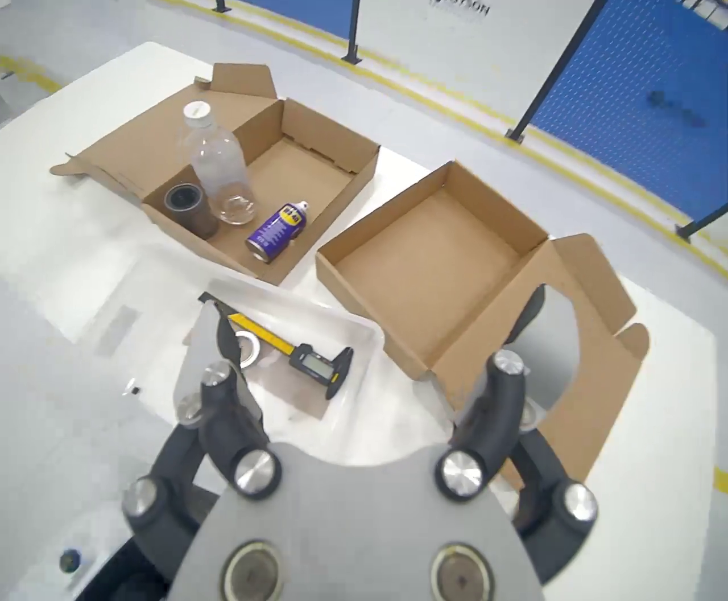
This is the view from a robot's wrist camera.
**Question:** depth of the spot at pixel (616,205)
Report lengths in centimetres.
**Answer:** It's 186.6 centimetres away.

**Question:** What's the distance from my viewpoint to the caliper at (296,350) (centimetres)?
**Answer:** Estimated at 36.0 centimetres.

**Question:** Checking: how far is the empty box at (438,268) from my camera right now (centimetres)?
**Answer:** Around 45.9 centimetres.

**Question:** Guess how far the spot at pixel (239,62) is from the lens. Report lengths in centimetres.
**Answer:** The depth is 200.1 centimetres.

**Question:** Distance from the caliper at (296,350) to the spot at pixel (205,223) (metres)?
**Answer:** Approximately 0.239 metres.

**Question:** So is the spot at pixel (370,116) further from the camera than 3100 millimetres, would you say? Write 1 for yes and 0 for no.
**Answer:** 0

